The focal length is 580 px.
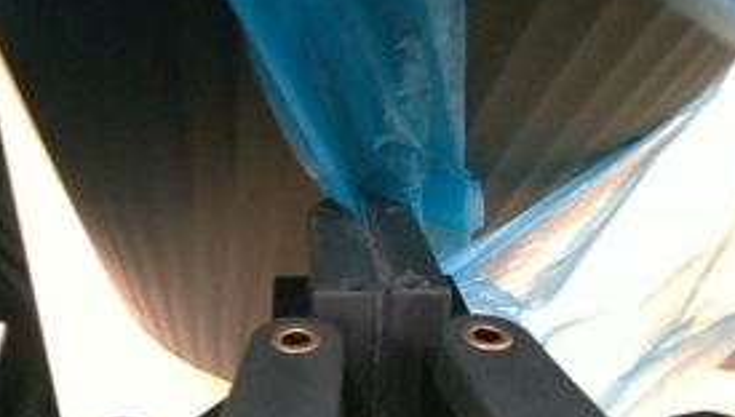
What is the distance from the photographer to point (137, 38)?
0.371ft

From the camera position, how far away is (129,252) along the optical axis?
173 mm

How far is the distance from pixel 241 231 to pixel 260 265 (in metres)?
0.01

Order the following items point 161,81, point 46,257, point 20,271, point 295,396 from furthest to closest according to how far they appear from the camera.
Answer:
point 20,271
point 46,257
point 161,81
point 295,396

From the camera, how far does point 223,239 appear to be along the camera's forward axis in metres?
0.16

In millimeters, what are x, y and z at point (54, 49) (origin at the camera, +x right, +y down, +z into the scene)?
(-67, -34, 118)

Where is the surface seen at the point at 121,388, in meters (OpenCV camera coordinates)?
(-0.098, 0.072, 0.221)

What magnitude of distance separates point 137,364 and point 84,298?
4.0 centimetres

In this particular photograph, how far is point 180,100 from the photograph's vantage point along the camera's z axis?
0.12m

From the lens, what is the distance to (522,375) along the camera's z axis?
0.07m

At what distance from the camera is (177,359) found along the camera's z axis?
232 mm

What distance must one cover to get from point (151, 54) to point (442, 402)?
0.09 m

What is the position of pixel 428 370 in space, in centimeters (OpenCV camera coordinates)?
(0.8, 2.3, 8.3)

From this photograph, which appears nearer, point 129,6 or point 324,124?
point 129,6

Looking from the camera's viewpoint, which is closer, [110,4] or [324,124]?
[110,4]

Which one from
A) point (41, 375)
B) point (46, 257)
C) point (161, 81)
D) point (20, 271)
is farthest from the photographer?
point (20, 271)

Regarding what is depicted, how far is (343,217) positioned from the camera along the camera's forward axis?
0.11 m

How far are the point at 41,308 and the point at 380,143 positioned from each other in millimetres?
196

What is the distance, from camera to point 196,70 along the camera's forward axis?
118 mm

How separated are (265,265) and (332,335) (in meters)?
0.09

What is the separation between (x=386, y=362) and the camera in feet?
0.28

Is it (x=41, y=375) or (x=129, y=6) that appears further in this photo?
(x=41, y=375)
